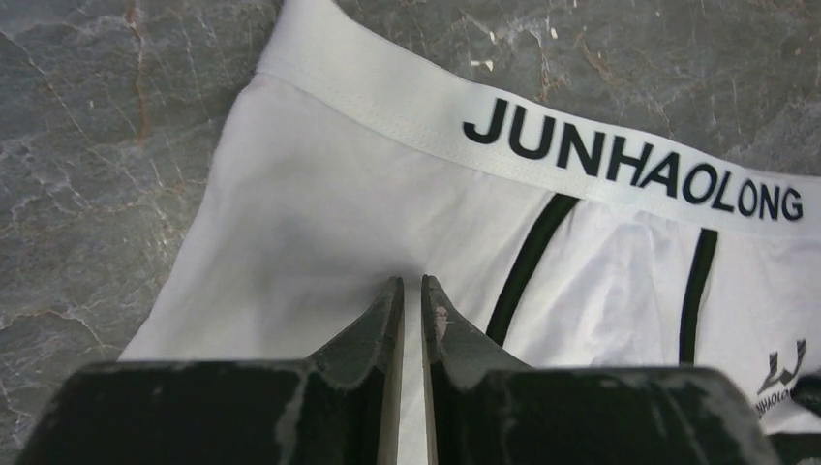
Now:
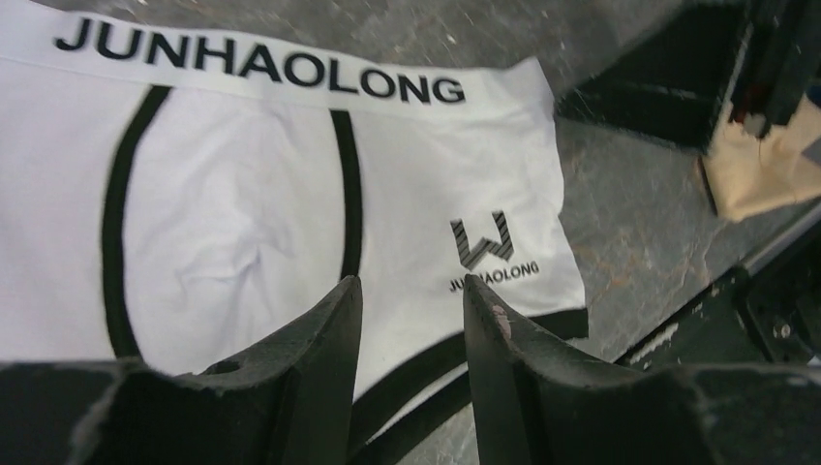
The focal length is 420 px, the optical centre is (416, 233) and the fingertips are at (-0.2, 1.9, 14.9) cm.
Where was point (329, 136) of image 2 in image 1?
[690, 258]
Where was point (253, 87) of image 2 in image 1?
[649, 202]
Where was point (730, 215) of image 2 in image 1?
out of view
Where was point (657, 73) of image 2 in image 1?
out of view
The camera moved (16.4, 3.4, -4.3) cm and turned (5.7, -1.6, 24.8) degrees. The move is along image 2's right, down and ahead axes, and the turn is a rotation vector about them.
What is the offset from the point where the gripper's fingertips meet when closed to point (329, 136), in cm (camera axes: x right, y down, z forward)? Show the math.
Match in image 1: (690, 258)
Lens distortion: small
Without the rotation = (690, 258) rotated by (-5.7, 1.6, -24.8) degrees = (700, 178)
Parallax in x = 700 − 329 = 371 px
Pixels from centre = 700 − 416 = 284 px
Depth = (focal length × move right − pixels from centre × move ahead) / parallax = (420 × 16.4 − 284 × (-4.3)) / 371 = (6888 − (-1221.2)) / 371 = 8109.2 / 371 = 21.9 cm
Right of the camera = (x − centre x) × depth / focal length = (329 − 416) × 21.9 / 420 = -4.5 cm
Down from the camera = (y − centre y) × depth / focal length = (136 − 233) × 21.9 / 420 = -5.1 cm
From the fingertips = (right, down, depth) − fingertips = (-4.5, -5.1, 21.9) − (-0.2, 1.9, 14.9) = (-4.3, -7.0, 7.0) cm
Would the fingertips close on that exact spot? no
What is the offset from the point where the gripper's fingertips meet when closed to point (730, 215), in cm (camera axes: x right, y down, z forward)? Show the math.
Match in image 1: out of view, so can't triangulate
Estimated depth ≈ 28.6 cm
Right of the camera ≈ 21.7 cm
Down from the camera ≈ -1.3 cm
From the fingertips = (right, down, depth) − fingertips = (21.7, -1.3, 28.6) − (-0.2, 1.9, 14.9) = (21.9, -3.2, 13.7) cm
Would the fingertips close on that exact spot? no
